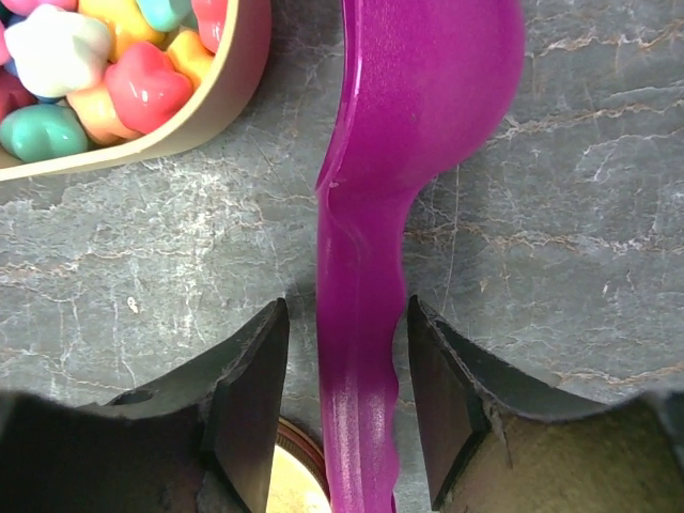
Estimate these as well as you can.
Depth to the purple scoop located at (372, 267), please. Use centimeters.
11.6 centimeters

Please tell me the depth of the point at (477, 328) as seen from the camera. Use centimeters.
15.3 centimeters

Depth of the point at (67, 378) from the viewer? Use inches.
6.6 inches

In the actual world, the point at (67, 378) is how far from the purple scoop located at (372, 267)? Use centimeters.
12.5 centimeters

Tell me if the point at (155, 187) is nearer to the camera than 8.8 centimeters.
Nope

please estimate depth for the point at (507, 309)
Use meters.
0.151 meters

